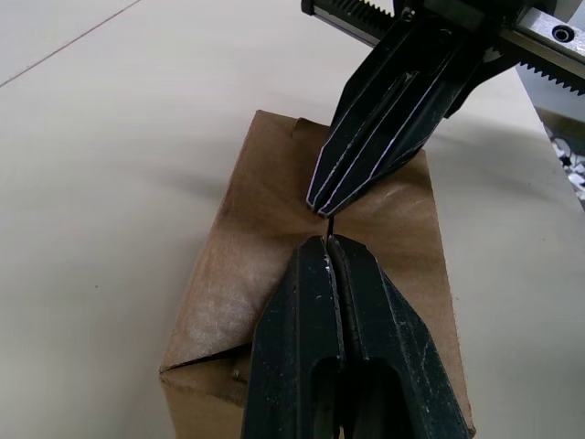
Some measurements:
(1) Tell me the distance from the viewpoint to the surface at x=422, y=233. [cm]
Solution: 11.1
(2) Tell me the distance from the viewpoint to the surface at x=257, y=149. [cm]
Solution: 12.2
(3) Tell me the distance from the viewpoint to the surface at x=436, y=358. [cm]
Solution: 6.0
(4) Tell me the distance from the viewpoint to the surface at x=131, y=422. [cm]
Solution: 10.3
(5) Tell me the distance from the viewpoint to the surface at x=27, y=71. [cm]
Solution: 22.5
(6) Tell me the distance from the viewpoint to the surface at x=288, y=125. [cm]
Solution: 13.2
